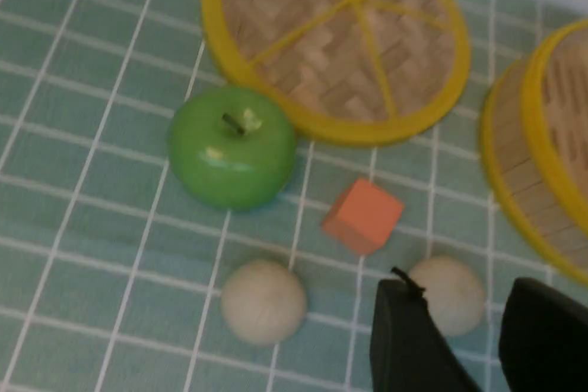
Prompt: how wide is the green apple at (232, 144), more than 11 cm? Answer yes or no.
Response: No

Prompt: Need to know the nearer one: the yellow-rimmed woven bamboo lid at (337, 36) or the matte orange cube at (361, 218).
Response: The matte orange cube

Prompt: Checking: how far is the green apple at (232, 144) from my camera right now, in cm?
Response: 30.0 cm

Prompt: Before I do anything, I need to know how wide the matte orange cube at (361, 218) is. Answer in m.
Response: 0.039 m

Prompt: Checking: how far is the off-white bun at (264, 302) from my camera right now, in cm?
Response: 30.0 cm

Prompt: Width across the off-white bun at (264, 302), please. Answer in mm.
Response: 48 mm

